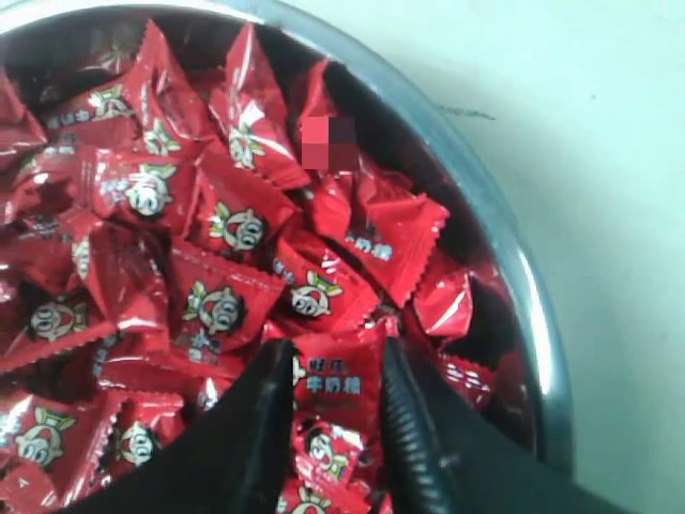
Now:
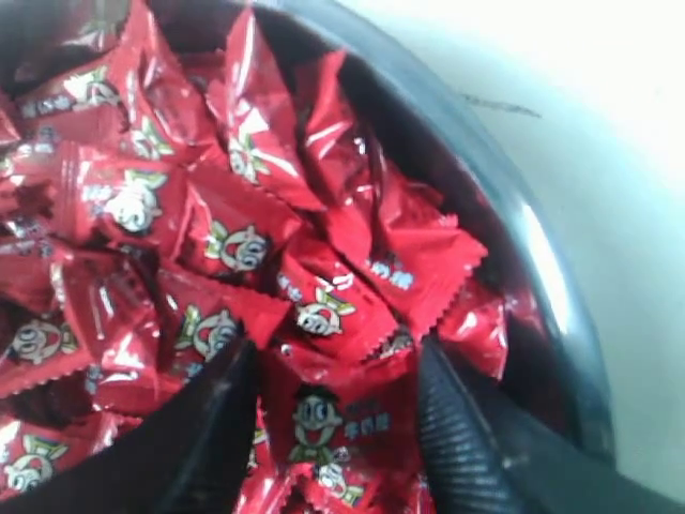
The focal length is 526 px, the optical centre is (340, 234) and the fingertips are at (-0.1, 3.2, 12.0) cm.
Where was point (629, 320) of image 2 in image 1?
[584, 296]
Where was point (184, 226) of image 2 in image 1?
[192, 210]
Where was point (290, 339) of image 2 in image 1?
[285, 318]
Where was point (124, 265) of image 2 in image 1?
[140, 241]
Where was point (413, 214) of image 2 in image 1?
[387, 193]
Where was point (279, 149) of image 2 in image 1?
[273, 133]
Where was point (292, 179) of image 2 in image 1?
[284, 157]
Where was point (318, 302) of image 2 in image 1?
[309, 284]
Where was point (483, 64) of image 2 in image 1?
[447, 79]
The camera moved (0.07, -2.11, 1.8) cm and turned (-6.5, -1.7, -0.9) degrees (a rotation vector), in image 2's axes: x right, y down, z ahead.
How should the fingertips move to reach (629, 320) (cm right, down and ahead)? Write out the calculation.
Match in image 1: (584, 296)
Lens distortion: small
Corrected for the turn = (584, 296) rotated by (6.5, 1.7, 0.9) degrees = (601, 240)
Parallax in y = 240 - 320 = -80 px
Pixels from centre = 240 - 234 = 6 px
Depth = (focal length * move down - pixels from centre * move ahead) / parallax = (526 * (-2.11) - 6 * 1.8) / (-80) = (-1109.86 - 10.8) / (-80) = -1120.66 / (-80) = 14.0 cm
Right of the camera = (x - centre x) * depth / focal length = (629 - 340) * 14.0 / 526 = 7.7 cm
Down from the camera = (y - centre y) * depth / focal length = (320 - 234) * 14.0 / 526 = 2.3 cm
From the fingertips = (right, down, depth) - fingertips = (7.7, 2.3, 14.0) - (-0.1, 3.2, 12.0) = (7.8, -0.9, 2.0) cm
If I closed now, would that point be between the fingertips? no
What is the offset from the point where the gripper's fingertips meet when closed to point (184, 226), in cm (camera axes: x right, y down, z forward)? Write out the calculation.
Match in image 1: (192, 210)
Lens distortion: small
Corrected for the turn = (192, 210) rotated by (6.5, 1.7, 0.9) degrees = (208, 148)
Parallax in y = 148 - 226 = -78 px
Pixels from centre = 148 - 234 = -86 px
Depth = (focal length * move down - pixels from centre * move ahead) / parallax = (526 * (-2.11) - (-86) * 1.8) / (-78) = (-1109.86 - (-154.8)) / (-78) = -955.06 / (-78) = 12.2 cm
Right of the camera = (x - centre x) * depth / focal length = (184 - 340) * 12.2 / 526 = -3.6 cm
Down from the camera = (y - centre y) * depth / focal length = (226 - 234) * 12.2 / 526 = -0.2 cm
From the fingertips = (right, down, depth) - fingertips = (-3.6, -0.2, 12.2) - (-0.1, 3.2, 12.0) = (-3.5, -3.4, 0.2) cm
If I closed now, would that point be between the fingertips? no
